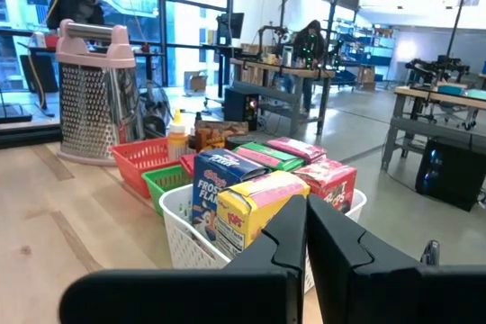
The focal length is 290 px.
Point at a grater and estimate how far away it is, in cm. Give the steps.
Position in the image: (102, 124)
Endpoints: (98, 26), (101, 164)
Span in the image = √((101 - 98)² + (164 - 26)²) = 138 px
Real span ≈ 25.0 cm
Distance from the camera = focal length · real span / span in the image = 290 · 25.0 / 138 = 52.5 cm
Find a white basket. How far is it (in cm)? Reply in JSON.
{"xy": [196, 255], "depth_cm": 25.4}
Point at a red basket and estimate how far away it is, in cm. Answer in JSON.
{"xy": [139, 157], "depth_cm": 49.7}
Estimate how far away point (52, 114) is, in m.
2.870
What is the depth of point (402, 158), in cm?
273.2
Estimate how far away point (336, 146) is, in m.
2.623
